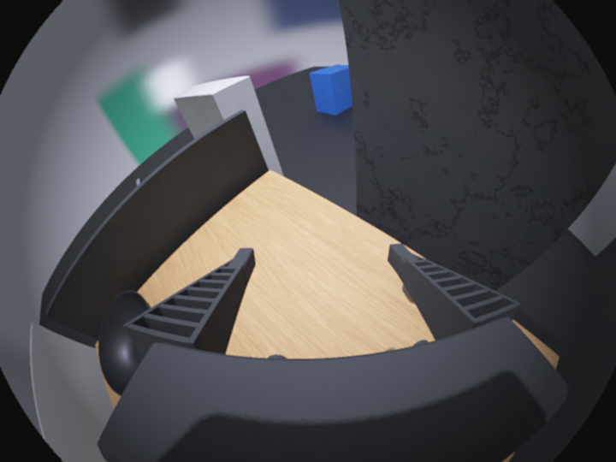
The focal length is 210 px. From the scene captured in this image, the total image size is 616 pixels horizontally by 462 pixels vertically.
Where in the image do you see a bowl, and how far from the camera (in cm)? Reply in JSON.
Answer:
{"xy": [120, 340], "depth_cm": 25.0}

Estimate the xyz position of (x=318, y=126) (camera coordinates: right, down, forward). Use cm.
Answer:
(12.0, -117.1, 213.8)

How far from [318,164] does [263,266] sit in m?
1.529

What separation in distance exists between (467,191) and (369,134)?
35.1 cm

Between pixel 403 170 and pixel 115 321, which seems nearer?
pixel 115 321

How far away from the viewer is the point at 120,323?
0.264 meters

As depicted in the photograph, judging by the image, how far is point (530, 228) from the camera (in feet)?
1.106

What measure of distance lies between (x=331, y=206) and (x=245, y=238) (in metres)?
0.162

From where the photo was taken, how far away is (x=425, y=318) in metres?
0.077

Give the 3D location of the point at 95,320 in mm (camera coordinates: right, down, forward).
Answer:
(-512, 215, 281)

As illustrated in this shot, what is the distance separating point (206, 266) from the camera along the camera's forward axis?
342 mm

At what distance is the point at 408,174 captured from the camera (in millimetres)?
599

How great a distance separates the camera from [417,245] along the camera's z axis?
80.5 cm

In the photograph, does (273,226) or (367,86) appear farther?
(367,86)

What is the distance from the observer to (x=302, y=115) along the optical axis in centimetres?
238.8

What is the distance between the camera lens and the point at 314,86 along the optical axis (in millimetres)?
2101

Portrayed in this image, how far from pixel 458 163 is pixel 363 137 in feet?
1.046

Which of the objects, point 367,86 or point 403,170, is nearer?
point 367,86
